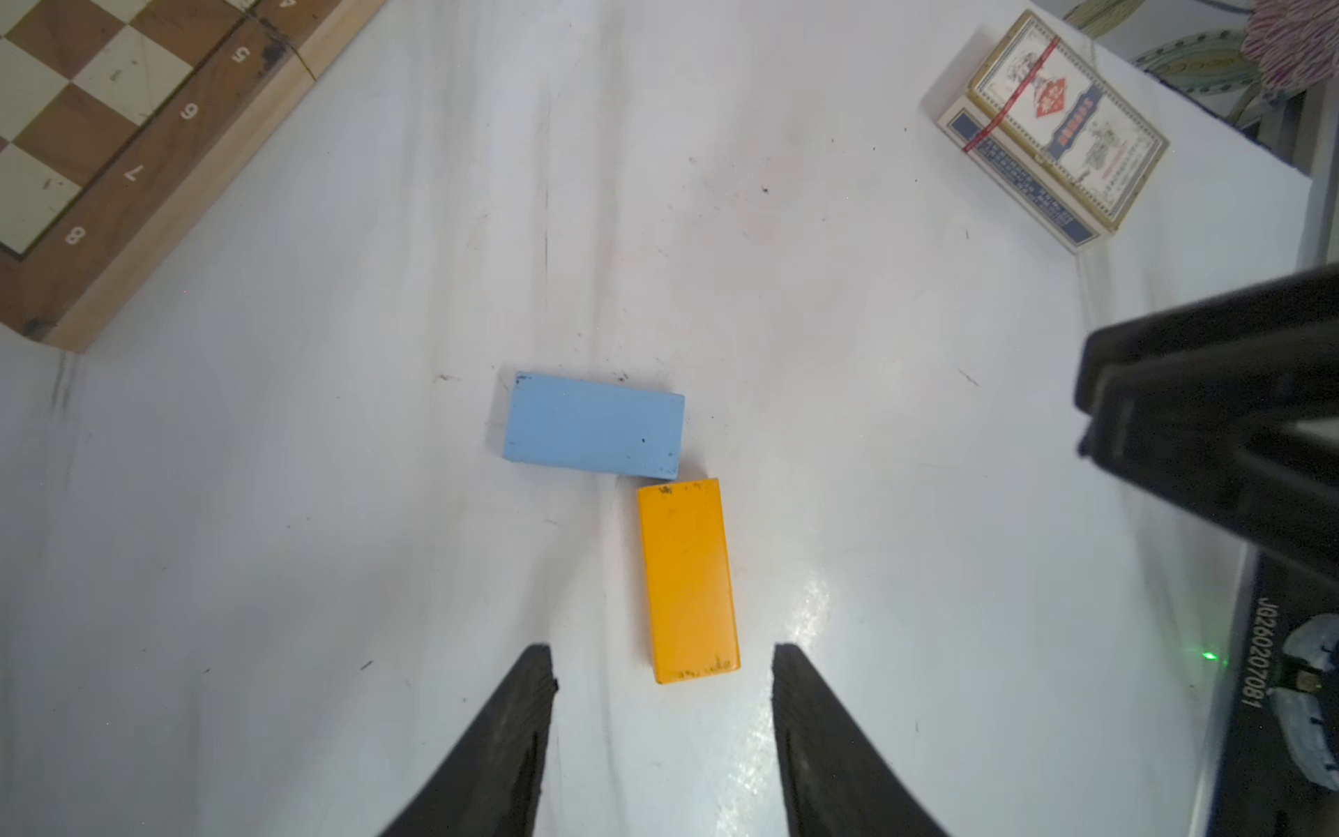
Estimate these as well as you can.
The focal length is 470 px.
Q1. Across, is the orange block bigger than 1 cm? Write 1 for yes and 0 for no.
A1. 1

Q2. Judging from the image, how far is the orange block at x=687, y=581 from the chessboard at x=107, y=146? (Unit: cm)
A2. Straight line: 23.1 cm.

